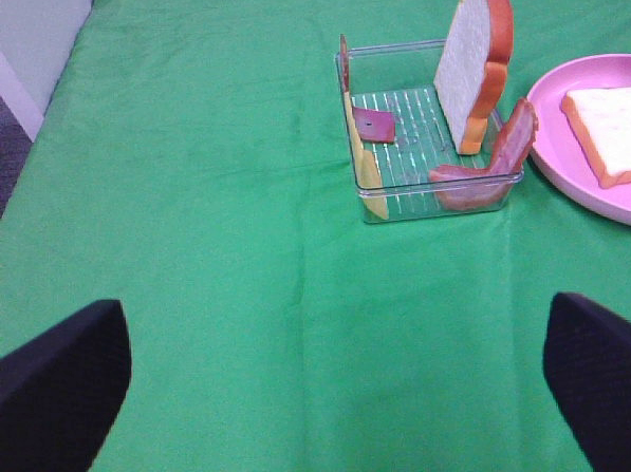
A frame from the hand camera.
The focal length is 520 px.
**Estimate how much forward motion is left before the fingertips come level with the bread at <624, 126>. Answer in centimetres.**
~35.3 centimetres

**The bread at <624, 126> sideways from the fingers: how far in centimetres?**
right by 26.1 centimetres

